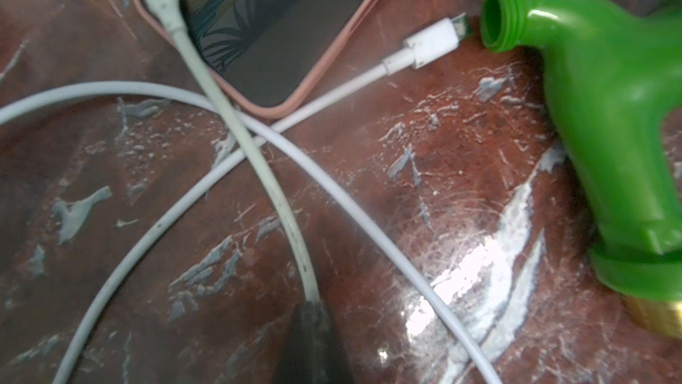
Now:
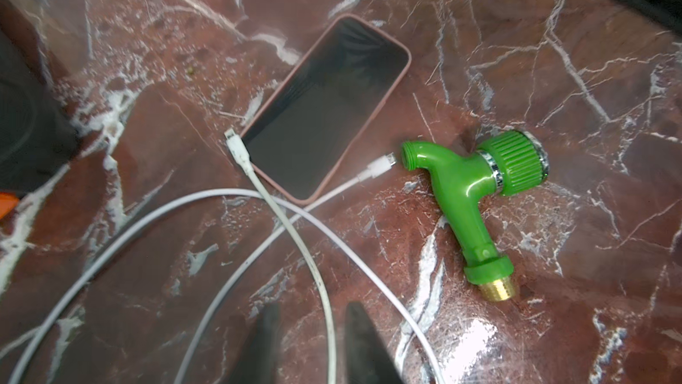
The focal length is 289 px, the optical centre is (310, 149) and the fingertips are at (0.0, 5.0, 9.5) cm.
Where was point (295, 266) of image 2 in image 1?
[255, 234]
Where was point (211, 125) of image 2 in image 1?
out of view
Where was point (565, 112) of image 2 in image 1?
out of view
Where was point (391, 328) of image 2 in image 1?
[431, 351]
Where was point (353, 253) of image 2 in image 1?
[365, 214]
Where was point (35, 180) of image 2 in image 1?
out of view
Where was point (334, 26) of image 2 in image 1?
out of view
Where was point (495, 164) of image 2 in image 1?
out of view
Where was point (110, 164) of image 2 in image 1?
out of view
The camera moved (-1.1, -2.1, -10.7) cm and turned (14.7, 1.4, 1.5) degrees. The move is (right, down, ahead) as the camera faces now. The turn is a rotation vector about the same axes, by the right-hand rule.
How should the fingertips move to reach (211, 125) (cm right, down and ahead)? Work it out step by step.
Match in image 1: out of view, so can't triangulate
Depth by eye ≈ 23.6 cm
Right of the camera ≈ -8.1 cm
Down from the camera ≈ -1.8 cm
From the fingertips = (right, down, depth) - fingertips = (-8.1, -1.8, 23.6) - (0.0, 5.0, 9.5) = (-8.1, -6.8, 14.1) cm
Would the fingertips close on that exact spot? no
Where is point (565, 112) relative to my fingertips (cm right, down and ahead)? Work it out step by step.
Match in image 1: out of view, so can't triangulate
Depth by eye ≈ 23.2 cm
Right of the camera ≈ 20.5 cm
Down from the camera ≈ -2.8 cm
From the fingertips = (right, down, depth) - fingertips = (20.5, -2.8, 23.2) - (0.0, 5.0, 9.5) = (20.5, -7.8, 13.7) cm
Would the fingertips close on that exact spot? no
